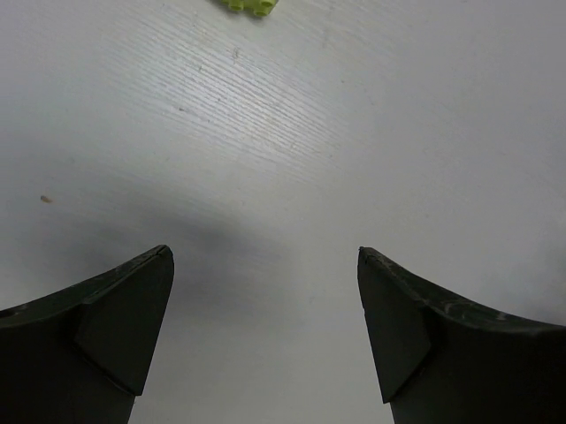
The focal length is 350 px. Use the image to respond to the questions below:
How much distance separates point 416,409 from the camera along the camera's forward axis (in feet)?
0.286

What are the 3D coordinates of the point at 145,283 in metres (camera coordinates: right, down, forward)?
(-0.045, 0.024, 0.119)

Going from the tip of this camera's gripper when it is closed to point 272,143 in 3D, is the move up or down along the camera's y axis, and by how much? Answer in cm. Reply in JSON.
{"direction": "up", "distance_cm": 6.7}

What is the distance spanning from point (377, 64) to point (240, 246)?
0.167 m

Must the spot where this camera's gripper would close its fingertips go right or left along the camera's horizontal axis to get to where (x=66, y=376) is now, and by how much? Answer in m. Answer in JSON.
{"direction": "left", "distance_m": 0.041}

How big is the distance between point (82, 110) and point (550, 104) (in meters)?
0.372

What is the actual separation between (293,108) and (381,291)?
0.541 ft

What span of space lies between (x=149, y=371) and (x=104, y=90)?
19.7 centimetres

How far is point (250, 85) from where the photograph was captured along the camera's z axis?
233 mm

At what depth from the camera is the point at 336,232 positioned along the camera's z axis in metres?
0.272

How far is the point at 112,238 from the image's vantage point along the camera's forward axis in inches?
9.02

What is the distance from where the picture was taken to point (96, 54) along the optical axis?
0.675ft

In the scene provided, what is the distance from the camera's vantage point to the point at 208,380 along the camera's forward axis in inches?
10.57

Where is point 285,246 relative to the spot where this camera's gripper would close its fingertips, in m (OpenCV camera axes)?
(0.012, 0.006, 0.113)

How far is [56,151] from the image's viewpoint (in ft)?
0.691

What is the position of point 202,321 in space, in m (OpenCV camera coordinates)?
(-0.055, 0.079, 0.258)

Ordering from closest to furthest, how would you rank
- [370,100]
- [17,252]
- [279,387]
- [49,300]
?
[49,300], [17,252], [370,100], [279,387]

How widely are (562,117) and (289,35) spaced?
0.856ft

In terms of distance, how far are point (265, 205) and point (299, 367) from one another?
141 mm

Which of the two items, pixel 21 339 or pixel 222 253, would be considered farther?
pixel 222 253

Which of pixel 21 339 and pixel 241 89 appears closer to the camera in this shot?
pixel 21 339

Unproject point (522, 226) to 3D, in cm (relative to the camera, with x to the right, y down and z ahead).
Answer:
(23.0, 1.0, 32.2)

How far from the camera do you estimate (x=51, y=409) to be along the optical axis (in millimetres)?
74

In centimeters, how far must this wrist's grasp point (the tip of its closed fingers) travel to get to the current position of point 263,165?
11.0

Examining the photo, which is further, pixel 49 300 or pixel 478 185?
pixel 478 185

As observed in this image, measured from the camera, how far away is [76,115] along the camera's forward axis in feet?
0.687

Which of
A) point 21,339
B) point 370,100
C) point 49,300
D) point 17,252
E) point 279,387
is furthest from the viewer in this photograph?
point 279,387
